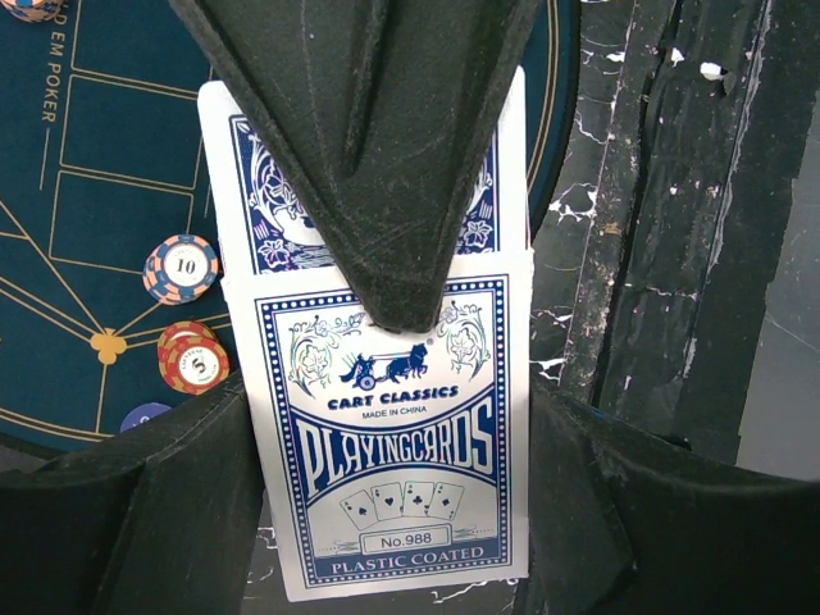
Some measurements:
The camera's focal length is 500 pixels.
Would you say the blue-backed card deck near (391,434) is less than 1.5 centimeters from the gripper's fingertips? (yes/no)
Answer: No
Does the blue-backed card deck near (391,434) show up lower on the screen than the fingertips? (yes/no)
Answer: Yes
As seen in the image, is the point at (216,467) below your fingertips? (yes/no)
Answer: Yes
